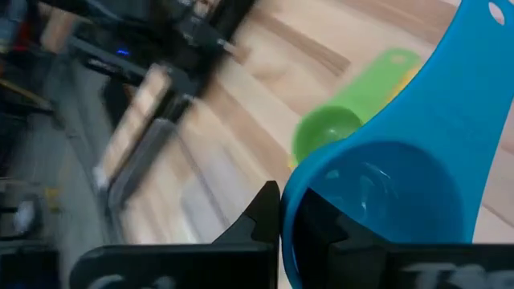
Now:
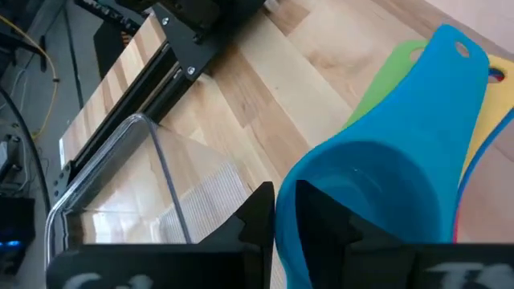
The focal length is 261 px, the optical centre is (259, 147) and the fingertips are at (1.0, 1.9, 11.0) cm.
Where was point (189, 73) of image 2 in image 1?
[186, 98]
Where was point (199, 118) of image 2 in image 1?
[196, 126]
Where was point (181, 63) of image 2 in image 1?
[179, 92]
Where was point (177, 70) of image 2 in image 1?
[176, 98]
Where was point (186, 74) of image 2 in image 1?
[184, 99]
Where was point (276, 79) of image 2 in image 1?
[240, 93]
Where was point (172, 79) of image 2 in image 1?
[173, 104]
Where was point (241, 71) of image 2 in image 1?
[219, 92]
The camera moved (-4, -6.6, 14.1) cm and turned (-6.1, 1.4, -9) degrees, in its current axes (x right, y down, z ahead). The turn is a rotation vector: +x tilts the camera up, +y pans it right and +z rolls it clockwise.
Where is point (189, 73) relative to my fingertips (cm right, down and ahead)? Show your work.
In image 1: (186, 98)
Lens distortion: small, but the parallax is too slight for a reliable depth
Depth ≈ 28.2 cm
Right of the camera = (x − centre x) × depth ÷ focal length = (189 − 259) × 28.2 ÷ 261 = -7.6 cm
Down from the camera = (y − centre y) × depth ÷ focal length = (73 − 147) × 28.2 ÷ 261 = -8.0 cm
Offset = (right, down, depth) − fingertips = (-7.6, -8.0, 28.2) − (1.0, 1.9, 11.0) = (-8.6, -9.9, 17.2) cm
Is that point where the fingertips would close? no
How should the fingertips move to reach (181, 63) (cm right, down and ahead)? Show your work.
In image 1: (179, 92)
Lens distortion: small, but the parallax is too slight for a reliable depth
Depth ≈ 29.5 cm
Right of the camera = (x − centre x) × depth ÷ focal length = (181 − 259) × 29.5 ÷ 261 = -8.8 cm
Down from the camera = (y − centre y) × depth ÷ focal length = (63 − 147) × 29.5 ÷ 261 = -9.5 cm
Offset = (right, down, depth) − fingertips = (-8.8, -9.5, 29.5) − (1.0, 1.9, 11.0) = (-9.8, -11.4, 18.5) cm
Is that point where the fingertips would close? no
